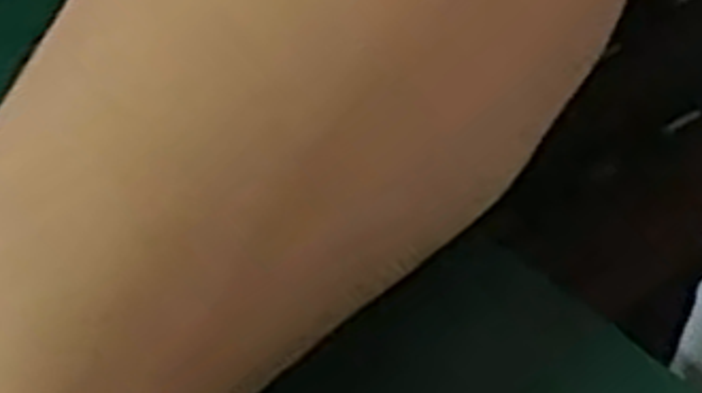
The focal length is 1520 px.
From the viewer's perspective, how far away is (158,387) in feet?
0.69

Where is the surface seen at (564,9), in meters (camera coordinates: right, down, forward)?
(0.040, -0.035, 0.292)

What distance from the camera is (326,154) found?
241mm

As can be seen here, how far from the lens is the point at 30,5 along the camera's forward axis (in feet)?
1.16

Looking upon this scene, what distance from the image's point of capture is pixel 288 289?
9.51 inches

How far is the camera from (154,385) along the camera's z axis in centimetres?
21.0

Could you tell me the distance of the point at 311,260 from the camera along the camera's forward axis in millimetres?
245

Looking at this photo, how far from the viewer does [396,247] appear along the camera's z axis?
27.0 cm

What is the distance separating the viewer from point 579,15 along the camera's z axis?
29.8 centimetres

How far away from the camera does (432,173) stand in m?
0.27
